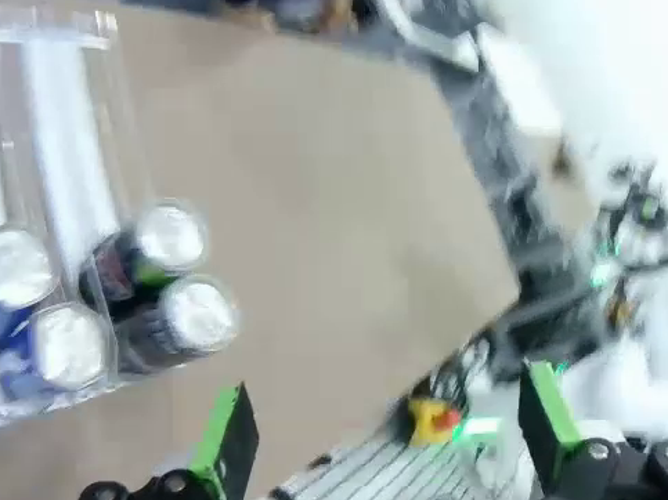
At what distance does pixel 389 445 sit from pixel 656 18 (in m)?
3.91

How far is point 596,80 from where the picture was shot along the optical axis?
3484 mm

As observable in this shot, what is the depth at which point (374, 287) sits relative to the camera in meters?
0.74

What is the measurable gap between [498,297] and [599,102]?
3.29 meters

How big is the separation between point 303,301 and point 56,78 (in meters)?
0.39

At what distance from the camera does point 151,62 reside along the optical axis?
0.56 meters

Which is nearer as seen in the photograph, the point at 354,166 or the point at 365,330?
the point at 365,330

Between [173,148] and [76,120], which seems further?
[173,148]

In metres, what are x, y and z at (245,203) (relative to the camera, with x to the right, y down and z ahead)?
(-0.109, -0.056, 0.603)

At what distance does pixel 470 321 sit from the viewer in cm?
92.2

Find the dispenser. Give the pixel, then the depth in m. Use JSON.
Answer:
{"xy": [61, 123], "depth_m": 0.442}

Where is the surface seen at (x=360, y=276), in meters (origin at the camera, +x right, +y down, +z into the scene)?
(0.038, 0.039, 0.720)

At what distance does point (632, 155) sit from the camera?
3.39m

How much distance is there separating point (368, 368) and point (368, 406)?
54mm

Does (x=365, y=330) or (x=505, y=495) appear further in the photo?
(x=505, y=495)

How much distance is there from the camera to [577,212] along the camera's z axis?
2727mm

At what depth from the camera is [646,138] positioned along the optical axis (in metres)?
3.29

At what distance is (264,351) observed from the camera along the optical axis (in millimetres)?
547

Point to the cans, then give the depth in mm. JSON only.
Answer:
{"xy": [198, 316], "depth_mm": 329}
